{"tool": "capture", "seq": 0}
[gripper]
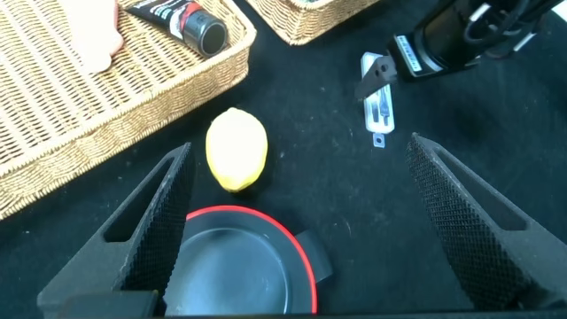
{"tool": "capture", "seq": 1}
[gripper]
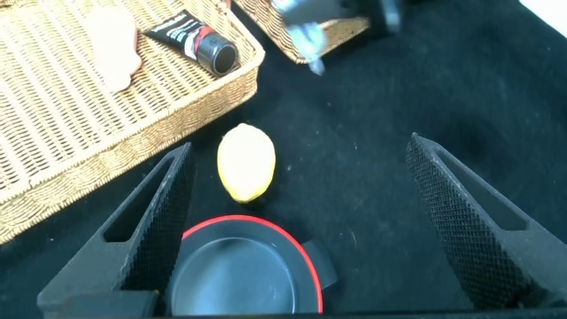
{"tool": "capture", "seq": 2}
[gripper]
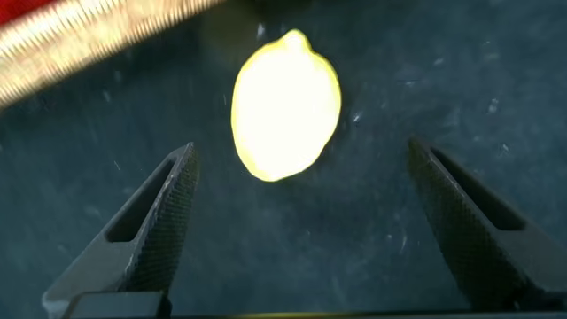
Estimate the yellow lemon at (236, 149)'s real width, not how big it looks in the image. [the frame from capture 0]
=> ~0.067 meters.
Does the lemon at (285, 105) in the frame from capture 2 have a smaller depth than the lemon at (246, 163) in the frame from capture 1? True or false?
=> True.
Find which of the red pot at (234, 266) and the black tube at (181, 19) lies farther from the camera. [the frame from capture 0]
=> The black tube.
